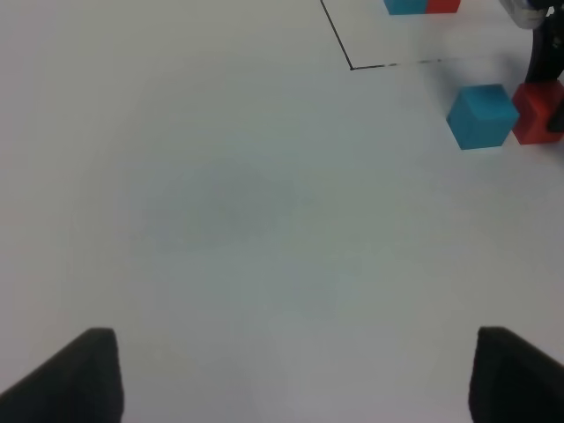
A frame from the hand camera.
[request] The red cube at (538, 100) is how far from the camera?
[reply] Somewhere near 0.459 m.
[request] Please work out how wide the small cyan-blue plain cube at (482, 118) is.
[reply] It measures about 0.059 m.
